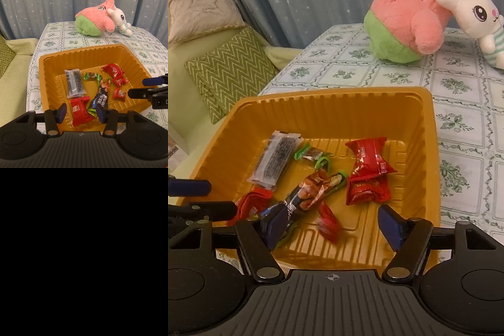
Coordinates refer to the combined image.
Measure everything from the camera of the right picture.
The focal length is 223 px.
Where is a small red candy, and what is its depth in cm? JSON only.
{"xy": [329, 222], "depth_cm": 21.3}
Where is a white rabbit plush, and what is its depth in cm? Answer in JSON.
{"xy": [482, 19], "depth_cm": 25.2}
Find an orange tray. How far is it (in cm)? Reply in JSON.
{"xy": [333, 93], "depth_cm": 26.0}
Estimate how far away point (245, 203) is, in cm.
23.8
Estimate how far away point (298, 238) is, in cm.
22.7
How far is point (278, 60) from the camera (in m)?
1.039
